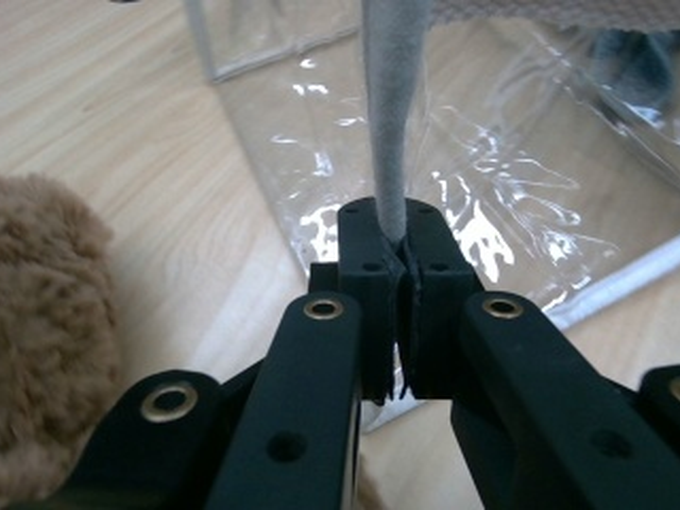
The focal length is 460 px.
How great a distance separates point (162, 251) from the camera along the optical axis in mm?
234

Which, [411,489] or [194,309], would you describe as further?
[194,309]

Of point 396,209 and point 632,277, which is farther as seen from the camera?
point 632,277

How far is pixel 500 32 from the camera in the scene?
318mm

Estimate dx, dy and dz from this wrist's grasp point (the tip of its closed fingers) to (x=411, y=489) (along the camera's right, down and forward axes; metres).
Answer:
(0.017, 0.091, 0.060)

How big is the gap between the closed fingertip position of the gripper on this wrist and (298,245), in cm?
12.7

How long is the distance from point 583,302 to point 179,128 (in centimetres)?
24.3

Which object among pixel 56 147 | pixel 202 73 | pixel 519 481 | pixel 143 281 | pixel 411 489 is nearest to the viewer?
pixel 519 481

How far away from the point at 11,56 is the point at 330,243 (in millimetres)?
289

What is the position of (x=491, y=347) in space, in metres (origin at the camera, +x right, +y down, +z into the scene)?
(0.022, 0.014, 0.067)

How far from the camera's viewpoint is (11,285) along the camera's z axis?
0.13 m

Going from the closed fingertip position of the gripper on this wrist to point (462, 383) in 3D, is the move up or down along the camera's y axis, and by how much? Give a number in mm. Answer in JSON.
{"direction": "down", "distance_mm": 28}

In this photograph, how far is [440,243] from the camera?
0.10m

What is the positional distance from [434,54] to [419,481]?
0.864 feet

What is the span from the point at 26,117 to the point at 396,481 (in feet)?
1.01

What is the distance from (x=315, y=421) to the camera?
55 mm

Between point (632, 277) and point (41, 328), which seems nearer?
point (41, 328)

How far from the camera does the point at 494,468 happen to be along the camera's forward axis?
73 mm

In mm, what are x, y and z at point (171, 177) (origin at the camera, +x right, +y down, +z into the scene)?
(-95, -43, 262)

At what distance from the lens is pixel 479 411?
0.258ft

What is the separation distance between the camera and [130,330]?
21.1cm

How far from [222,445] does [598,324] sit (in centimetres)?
18.7

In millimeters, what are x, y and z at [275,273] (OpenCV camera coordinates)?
(-31, 9, 223)

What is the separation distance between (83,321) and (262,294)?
8.2cm

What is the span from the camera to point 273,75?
307 mm

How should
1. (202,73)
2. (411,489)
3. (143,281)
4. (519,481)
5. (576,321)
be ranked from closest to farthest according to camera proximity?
(519,481)
(411,489)
(576,321)
(143,281)
(202,73)

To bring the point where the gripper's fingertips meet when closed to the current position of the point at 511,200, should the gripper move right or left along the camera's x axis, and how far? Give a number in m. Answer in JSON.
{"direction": "right", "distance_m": 0.080}
